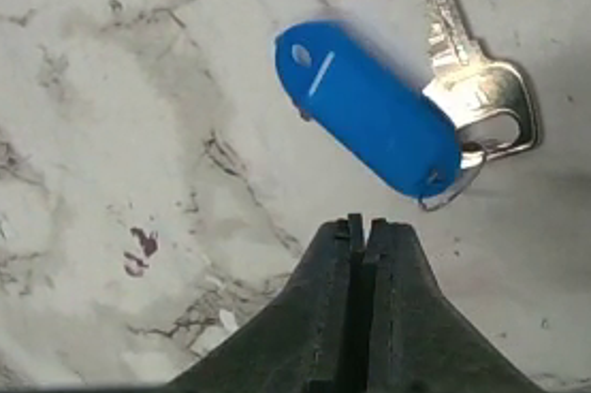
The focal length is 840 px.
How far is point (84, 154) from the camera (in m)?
0.241
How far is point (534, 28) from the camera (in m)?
0.162
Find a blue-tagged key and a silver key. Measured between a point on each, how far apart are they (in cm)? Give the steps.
Blue-tagged key: at (333, 77), depth ≈ 18.0 cm
Silver key: at (476, 88), depth ≈ 17.1 cm
Difference across the image ≈ 3.0 cm
Depth difference = 18.0 - 17.1 = 0.9 cm
Straight-line distance = √(difference across the image² + depth difference²) = √(3.0² + 0.9²) = 3.1 cm
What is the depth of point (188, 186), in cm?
22.4
